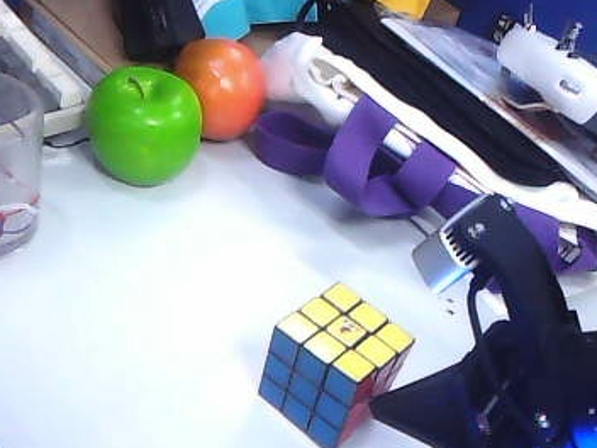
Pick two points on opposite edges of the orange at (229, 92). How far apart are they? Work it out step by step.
Actual span ≈ 7.2 cm
Endpoints: (207, 40), (245, 131)
Span in pixels = √((245 - 207)² + (131 - 40)²) = 99 px
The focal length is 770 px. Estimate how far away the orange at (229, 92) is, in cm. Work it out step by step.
Depth = focal length · actual span / span in pixels = 770 · 7.2 / 99 = 56.0 cm
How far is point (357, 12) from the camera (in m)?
0.649
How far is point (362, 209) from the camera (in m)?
0.543
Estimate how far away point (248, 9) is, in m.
0.672
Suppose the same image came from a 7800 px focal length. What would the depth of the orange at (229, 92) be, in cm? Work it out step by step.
Depth = focal length · actual span / span in pixels = 7800 · 7.2 / 99 = 567.3 cm
